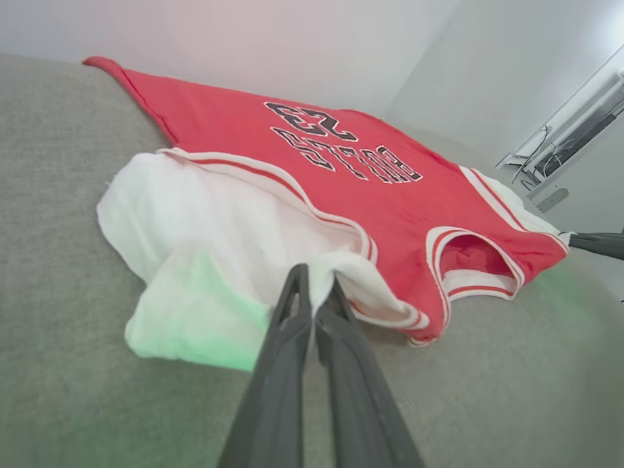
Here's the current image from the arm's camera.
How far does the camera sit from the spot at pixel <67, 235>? around 6.4 in
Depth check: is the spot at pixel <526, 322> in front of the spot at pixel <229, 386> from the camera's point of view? nope
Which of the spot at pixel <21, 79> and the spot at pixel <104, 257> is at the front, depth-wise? the spot at pixel <104, 257>
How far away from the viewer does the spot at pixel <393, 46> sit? around 21.8 in
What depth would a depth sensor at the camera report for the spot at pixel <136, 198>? around 6.7 in
